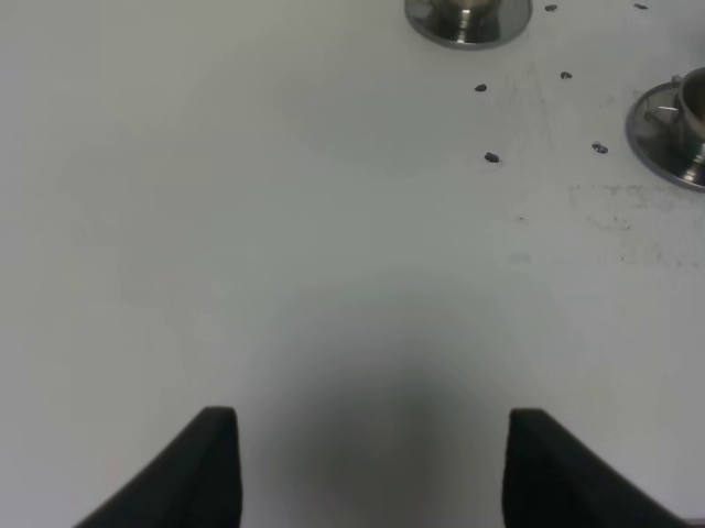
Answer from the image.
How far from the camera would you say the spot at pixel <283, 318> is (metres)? Roughly 0.353 metres
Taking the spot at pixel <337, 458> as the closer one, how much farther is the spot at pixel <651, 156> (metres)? Roughly 0.100 metres
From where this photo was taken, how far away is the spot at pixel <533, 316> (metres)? Roughly 0.361 metres
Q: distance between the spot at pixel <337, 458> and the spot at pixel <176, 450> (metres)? Roughly 0.226 metres
